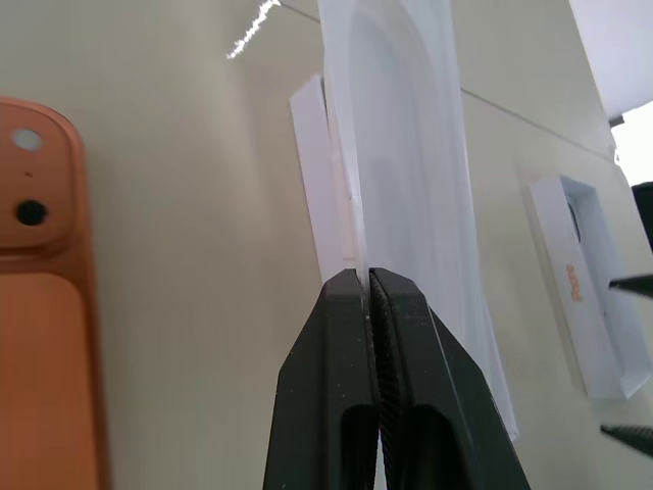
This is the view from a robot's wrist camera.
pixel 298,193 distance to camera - 19 centimeters
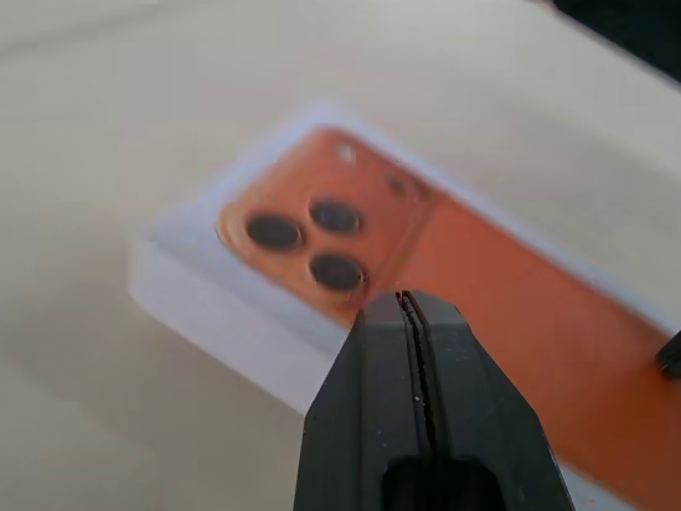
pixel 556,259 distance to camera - 16 centimeters
